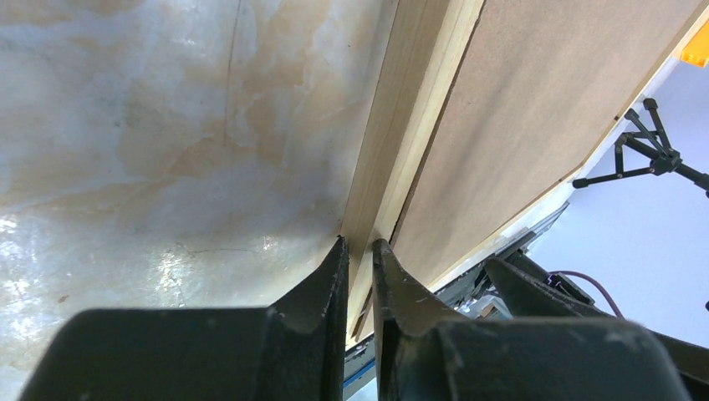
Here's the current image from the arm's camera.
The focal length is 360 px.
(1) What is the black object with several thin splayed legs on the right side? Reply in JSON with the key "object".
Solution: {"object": "tripod"}
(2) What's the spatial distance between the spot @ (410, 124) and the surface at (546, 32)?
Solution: It comes to 3.5 inches.
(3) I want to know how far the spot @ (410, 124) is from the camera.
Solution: Close to 4.4 inches.
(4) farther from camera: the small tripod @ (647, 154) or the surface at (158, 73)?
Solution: It's the small tripod @ (647, 154).
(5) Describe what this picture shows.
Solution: A black two-fingered gripper is held over the wooden edge of a glossy, marbled surface, with a brown panel, a black tripod and some dark equipment off to the right.
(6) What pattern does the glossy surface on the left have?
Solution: It has a marble-like pattern of tan patches and thin dark veins on pale grey.
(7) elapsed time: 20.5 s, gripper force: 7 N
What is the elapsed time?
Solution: 20.5 s
